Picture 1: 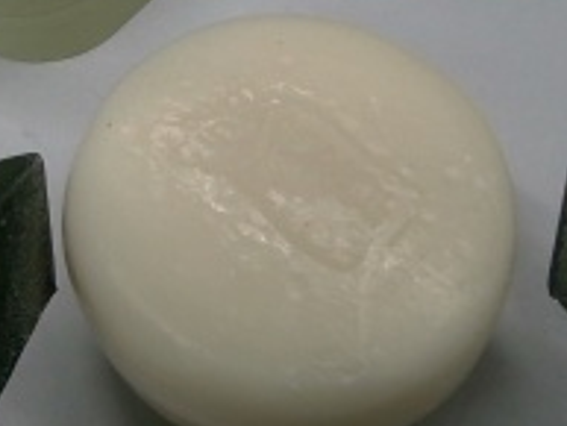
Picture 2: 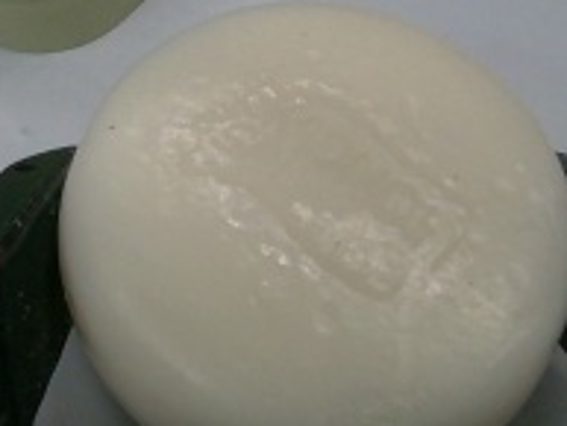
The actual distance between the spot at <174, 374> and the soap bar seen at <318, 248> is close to 0.8 inches.
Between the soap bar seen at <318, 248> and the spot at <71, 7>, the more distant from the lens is the spot at <71, 7>.
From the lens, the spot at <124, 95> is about 3.0 inches away.
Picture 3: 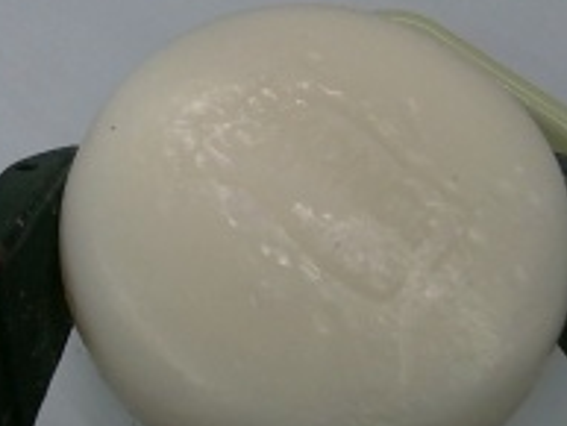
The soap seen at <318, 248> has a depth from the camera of 2.9 inches.
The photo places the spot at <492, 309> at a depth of 2.8 inches.
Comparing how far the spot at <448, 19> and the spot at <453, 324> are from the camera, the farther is the spot at <448, 19>.
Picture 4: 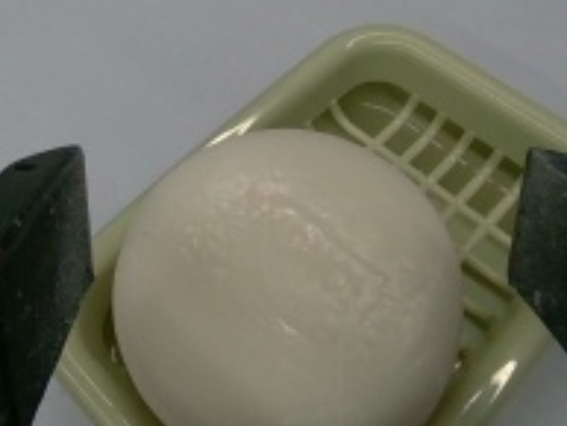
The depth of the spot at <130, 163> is 7.4 inches.
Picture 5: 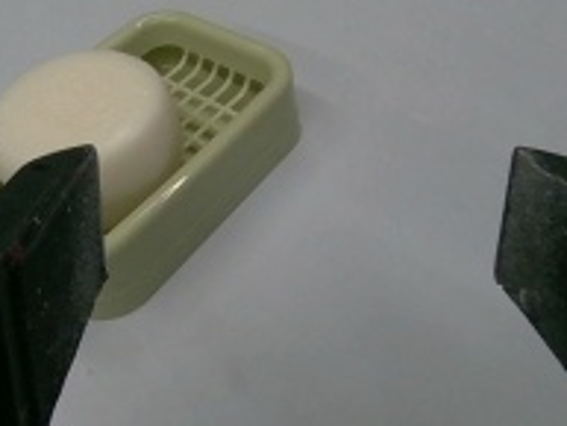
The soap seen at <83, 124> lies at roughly 8.1 inches from the camera.
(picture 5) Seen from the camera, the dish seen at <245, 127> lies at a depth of 9.0 inches.
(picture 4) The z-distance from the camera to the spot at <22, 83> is 8.0 inches.
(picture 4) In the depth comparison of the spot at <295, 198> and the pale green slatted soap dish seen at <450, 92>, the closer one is the spot at <295, 198>.
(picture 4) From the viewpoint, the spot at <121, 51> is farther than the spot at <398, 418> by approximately 3.9 inches.
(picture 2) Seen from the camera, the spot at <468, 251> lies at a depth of 2.7 inches.
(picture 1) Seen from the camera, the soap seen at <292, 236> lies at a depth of 3.3 inches.
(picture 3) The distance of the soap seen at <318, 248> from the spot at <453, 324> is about 0.7 inches.
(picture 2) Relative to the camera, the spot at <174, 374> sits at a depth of 2.5 inches.
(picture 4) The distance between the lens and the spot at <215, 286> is 4.5 inches.
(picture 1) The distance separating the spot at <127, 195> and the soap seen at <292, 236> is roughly 0.9 inches.
